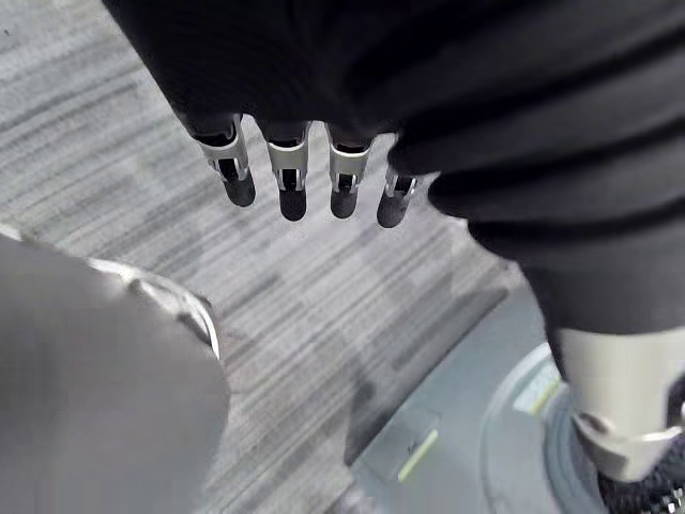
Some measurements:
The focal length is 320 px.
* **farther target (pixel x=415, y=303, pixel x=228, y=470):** pixel x=415, y=303
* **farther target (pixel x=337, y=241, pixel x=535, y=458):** pixel x=337, y=241
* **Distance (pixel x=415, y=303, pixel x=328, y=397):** 254 mm
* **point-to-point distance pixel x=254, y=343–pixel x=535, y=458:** 436 mm
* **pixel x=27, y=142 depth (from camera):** 490 mm
